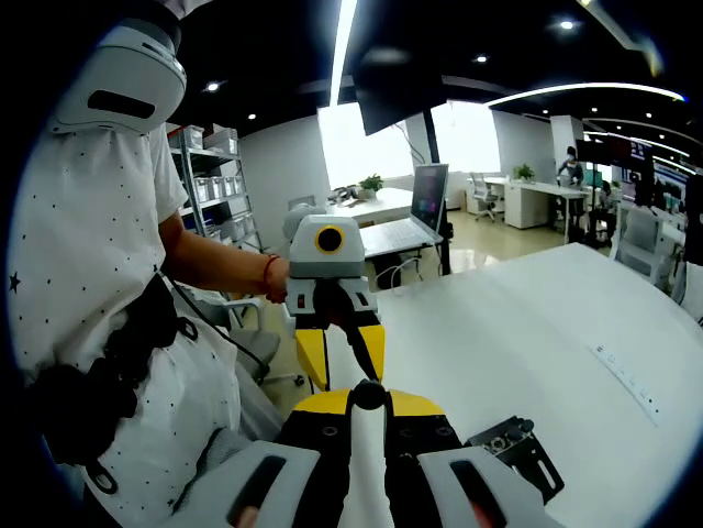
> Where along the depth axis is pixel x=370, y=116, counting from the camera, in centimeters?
83.9 centimeters.
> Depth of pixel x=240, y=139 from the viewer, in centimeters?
338.1 centimeters.
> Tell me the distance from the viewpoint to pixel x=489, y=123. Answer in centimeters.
371.9 centimeters.
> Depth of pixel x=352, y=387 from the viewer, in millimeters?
401 millimeters.
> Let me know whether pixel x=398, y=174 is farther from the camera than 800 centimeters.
No.
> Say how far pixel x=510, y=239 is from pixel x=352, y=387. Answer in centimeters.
331.4 centimeters.
